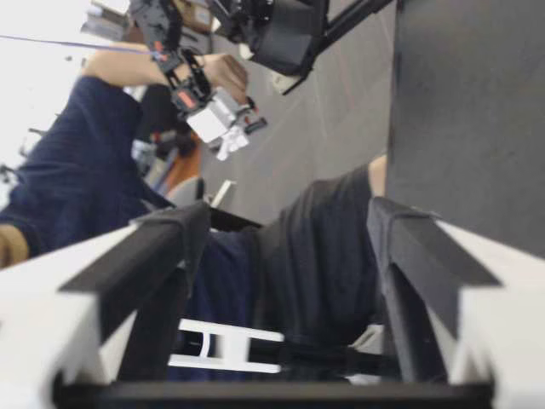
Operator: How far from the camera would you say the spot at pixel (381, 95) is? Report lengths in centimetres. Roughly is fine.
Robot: 179
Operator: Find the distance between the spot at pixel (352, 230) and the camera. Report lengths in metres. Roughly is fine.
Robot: 0.65
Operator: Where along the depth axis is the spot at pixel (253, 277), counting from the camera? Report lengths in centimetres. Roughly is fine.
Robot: 75
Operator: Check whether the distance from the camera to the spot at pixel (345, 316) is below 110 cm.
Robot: Yes.
